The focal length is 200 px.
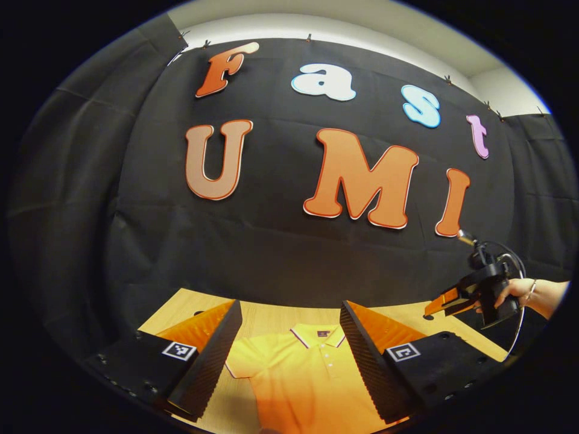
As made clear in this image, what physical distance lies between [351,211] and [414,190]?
0.259 metres

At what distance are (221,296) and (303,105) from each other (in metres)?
0.864

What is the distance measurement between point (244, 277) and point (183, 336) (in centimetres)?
60.7

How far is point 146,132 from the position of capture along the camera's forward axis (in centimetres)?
56.3

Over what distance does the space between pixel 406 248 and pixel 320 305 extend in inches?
15.80

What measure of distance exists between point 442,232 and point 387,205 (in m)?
0.302

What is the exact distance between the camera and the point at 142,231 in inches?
23.65

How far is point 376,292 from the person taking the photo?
0.642 metres

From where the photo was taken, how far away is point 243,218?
0.628 metres

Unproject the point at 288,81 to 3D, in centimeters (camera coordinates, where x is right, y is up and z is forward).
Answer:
(-0.7, 59.4, 56.8)

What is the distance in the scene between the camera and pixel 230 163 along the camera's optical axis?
60.5 centimetres

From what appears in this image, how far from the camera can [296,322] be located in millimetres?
514

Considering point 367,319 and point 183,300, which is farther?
point 183,300

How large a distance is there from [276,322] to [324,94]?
0.893 metres

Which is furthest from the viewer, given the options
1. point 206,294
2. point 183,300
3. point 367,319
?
point 206,294

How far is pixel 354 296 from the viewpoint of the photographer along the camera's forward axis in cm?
64.7

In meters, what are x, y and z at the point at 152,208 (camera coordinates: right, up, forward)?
(-0.529, 0.042, 0.609)

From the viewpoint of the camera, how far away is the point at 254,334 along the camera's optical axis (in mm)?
433

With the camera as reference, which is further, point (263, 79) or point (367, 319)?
point (263, 79)

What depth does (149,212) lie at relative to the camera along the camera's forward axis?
0.606m

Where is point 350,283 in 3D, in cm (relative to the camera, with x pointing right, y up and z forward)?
(22.0, -27.5, 64.0)

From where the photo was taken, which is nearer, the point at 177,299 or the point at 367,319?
the point at 367,319

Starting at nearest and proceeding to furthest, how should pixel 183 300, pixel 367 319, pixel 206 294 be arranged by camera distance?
1. pixel 367 319
2. pixel 183 300
3. pixel 206 294
